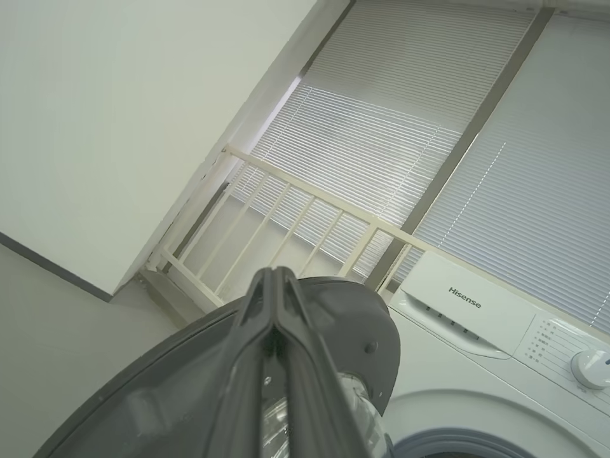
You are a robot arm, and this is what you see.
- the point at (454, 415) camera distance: 491 mm.
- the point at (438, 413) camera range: 499 mm.
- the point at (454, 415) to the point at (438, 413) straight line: 24 mm.
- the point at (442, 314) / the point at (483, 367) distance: 99 mm.
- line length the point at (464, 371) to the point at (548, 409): 118 mm.
